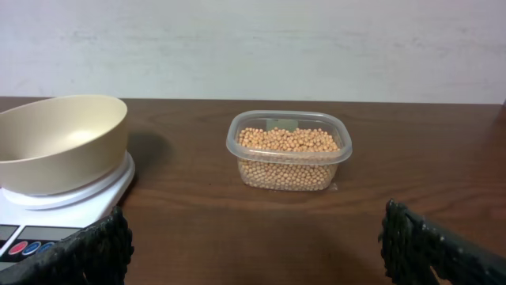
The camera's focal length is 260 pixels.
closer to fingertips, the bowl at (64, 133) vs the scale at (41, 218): scale
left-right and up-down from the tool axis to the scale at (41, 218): left by 234 mm and down by 125 mm
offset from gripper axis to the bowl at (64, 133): left by 274 mm and down by 73 mm
